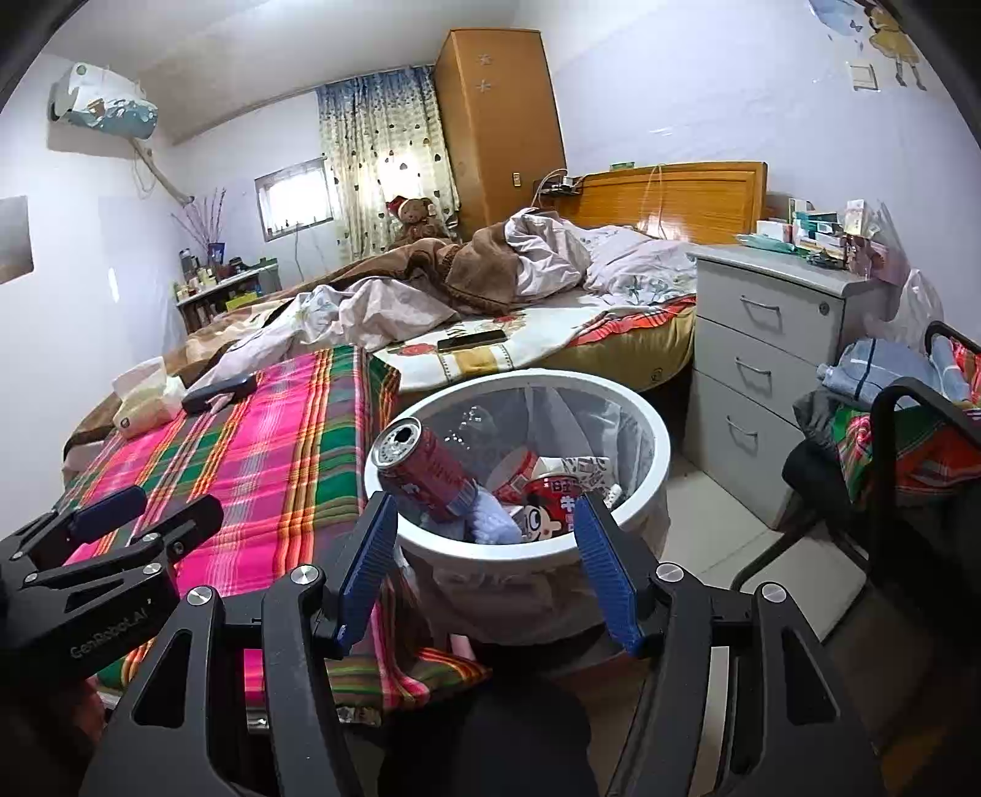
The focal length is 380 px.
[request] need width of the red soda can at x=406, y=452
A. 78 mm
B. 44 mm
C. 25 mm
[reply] B
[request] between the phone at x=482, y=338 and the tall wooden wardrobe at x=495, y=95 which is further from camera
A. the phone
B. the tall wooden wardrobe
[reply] B
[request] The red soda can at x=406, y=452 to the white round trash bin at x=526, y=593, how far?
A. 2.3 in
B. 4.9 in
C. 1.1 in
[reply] B
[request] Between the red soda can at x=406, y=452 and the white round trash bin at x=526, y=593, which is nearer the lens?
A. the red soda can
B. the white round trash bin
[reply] B
